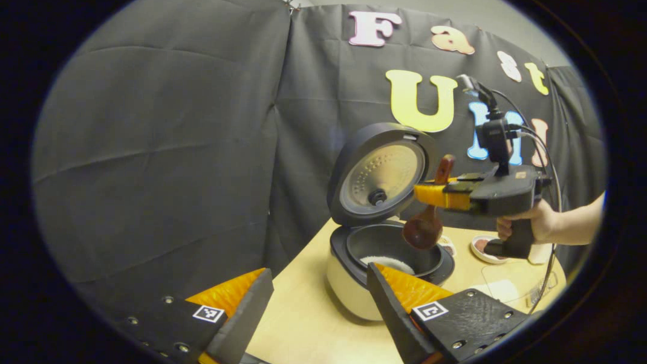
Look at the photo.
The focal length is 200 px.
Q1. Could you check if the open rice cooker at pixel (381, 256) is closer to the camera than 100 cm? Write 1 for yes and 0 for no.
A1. 1

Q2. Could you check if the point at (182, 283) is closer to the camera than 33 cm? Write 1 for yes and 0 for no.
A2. 0

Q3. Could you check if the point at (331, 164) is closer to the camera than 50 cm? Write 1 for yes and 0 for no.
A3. 0

